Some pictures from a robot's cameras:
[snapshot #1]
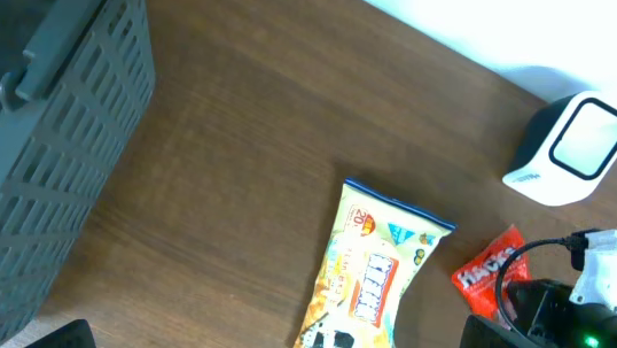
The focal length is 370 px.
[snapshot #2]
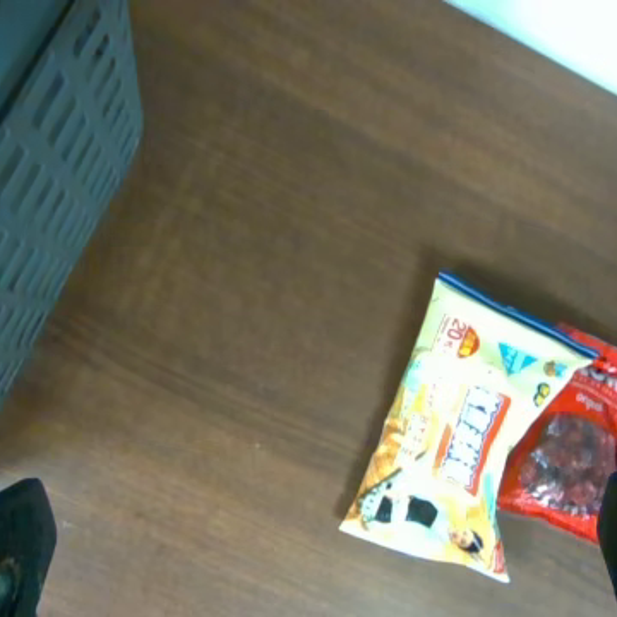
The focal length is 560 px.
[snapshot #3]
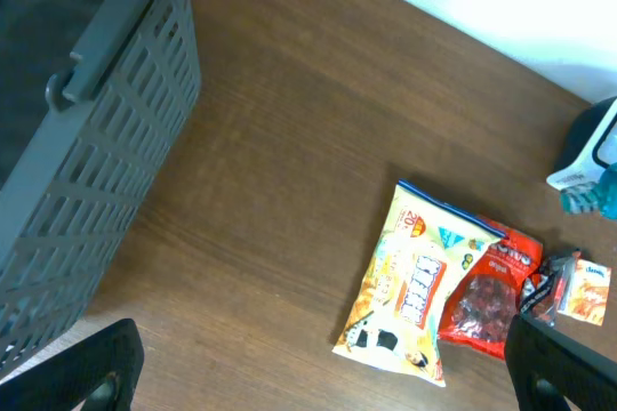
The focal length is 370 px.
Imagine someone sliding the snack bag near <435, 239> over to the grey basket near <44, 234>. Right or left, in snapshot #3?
left
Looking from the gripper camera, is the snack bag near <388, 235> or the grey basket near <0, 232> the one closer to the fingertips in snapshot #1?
the grey basket
